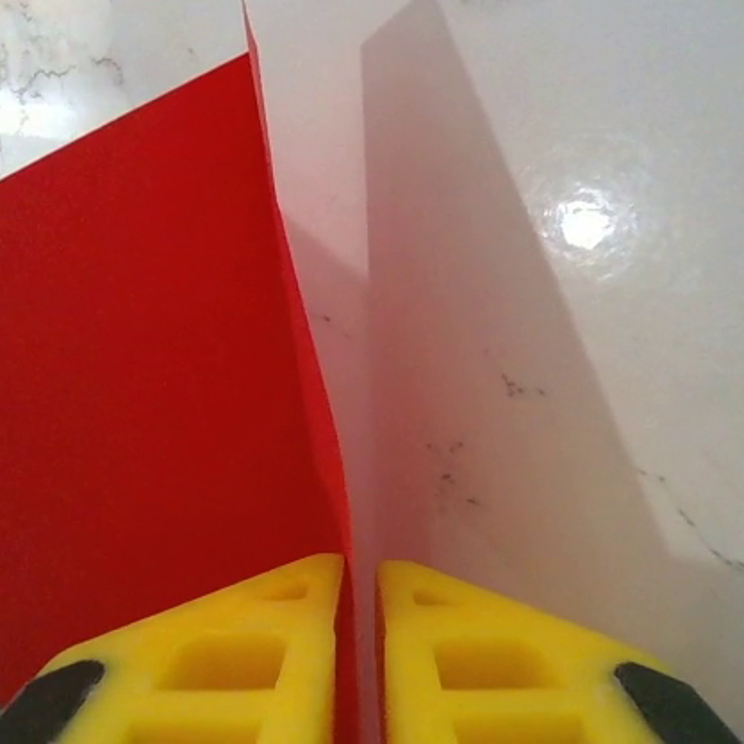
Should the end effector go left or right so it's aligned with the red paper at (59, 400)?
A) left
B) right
A) left
